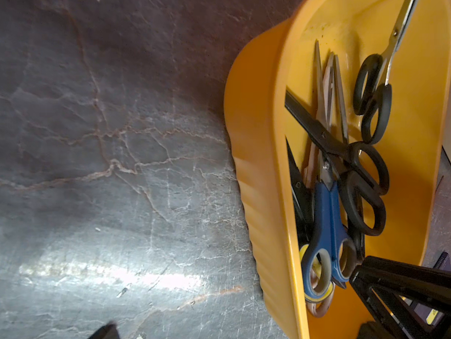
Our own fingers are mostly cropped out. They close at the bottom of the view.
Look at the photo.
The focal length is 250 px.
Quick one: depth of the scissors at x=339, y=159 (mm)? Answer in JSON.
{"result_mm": 189}

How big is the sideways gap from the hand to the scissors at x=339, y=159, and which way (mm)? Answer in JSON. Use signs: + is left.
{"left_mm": -77}

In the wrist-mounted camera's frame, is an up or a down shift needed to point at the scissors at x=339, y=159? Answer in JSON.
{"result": "up"}

